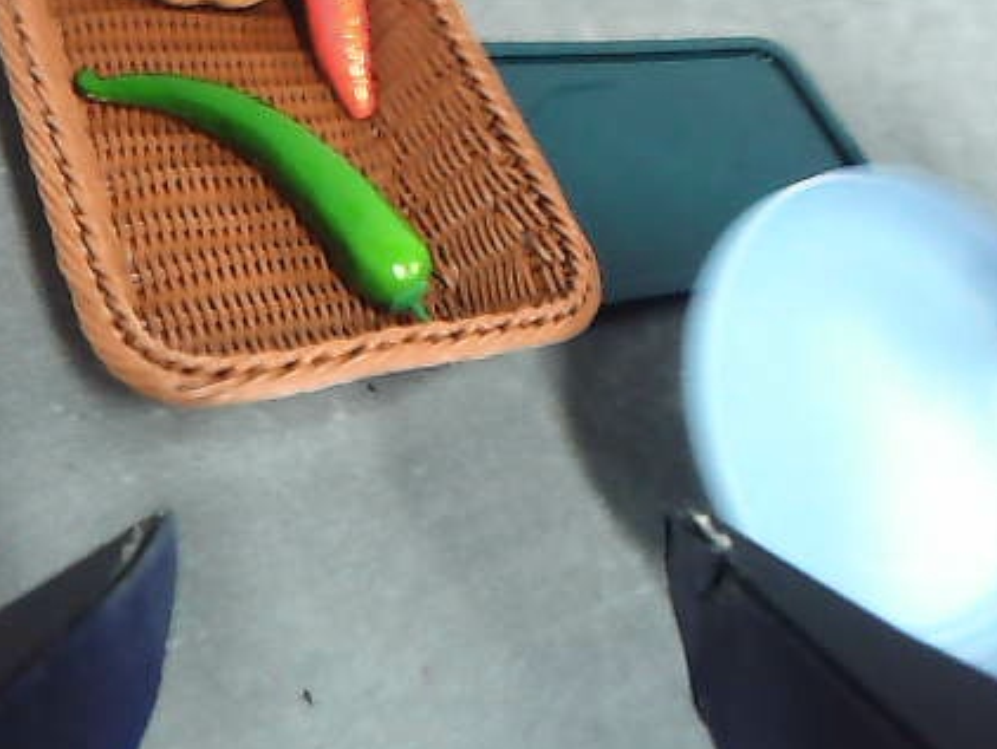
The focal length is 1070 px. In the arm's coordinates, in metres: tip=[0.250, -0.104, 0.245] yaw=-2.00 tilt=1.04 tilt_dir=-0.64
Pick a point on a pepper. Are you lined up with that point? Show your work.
Pepper: at (272, 157)
Where the gripper would land if it went straight down: below the image
Gap right in the image ≈ 0.002 m
Gap up in the image ≈ 0.254 m
Image right, in the arm's axes = (cos(yaw), sin(yaw)) = (cos(-2.00), sin(-2.00)) = (-0.416, -0.909)
Image up, in the arm's axes = (-sin(yaw), cos(yaw)) = (0.909, -0.416)
Move = gap right * image right + gap up * image up = 0.002 * (-0.416, -0.909) + 0.254 * (0.909, -0.416) = (0.230, -0.107) m
Goal = tip + move = (0.250, -0.104) + (0.230, -0.107) = (0.480, -0.211) m
Distance to move = sqrt(0.230^2 + (-0.107)^2) = 0.254 m
Lined up (within 0.02 m)? 0.254 >= 0.02, so no
